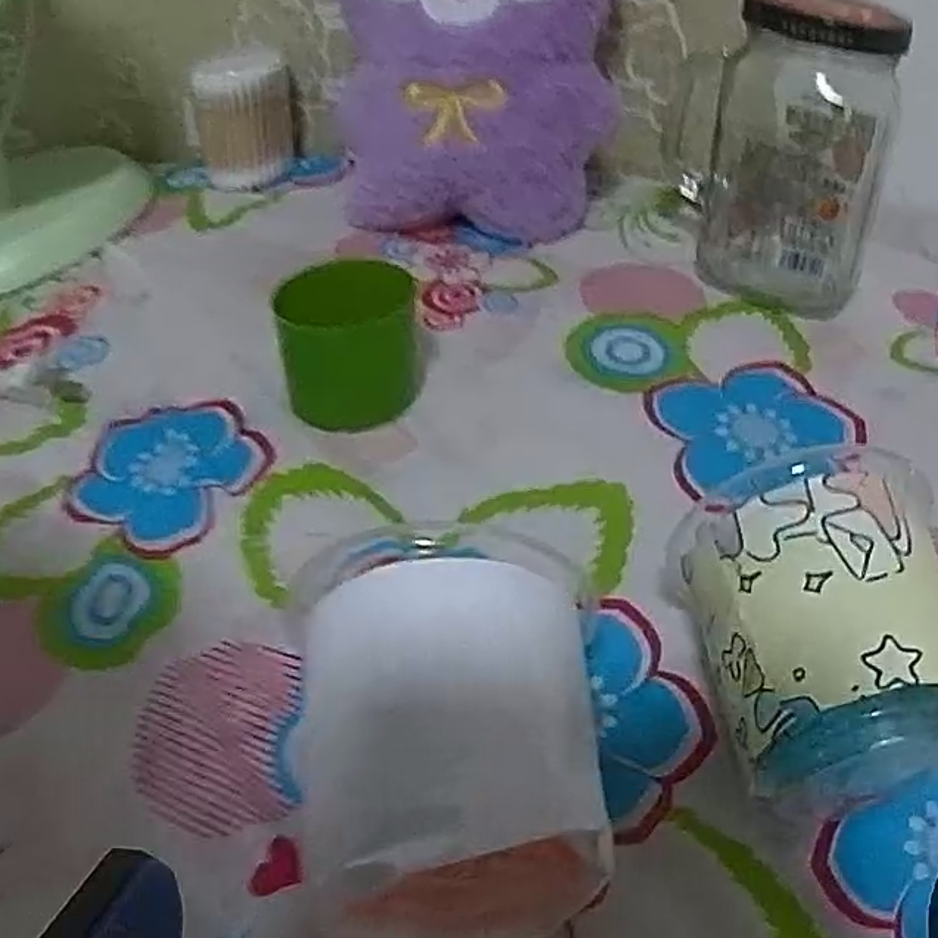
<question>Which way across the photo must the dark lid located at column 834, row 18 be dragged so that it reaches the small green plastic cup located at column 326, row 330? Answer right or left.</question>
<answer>left</answer>
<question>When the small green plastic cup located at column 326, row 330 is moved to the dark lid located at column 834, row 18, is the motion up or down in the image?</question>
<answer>up</answer>
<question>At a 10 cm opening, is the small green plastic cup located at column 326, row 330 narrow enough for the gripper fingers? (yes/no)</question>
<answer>Yes.</answer>
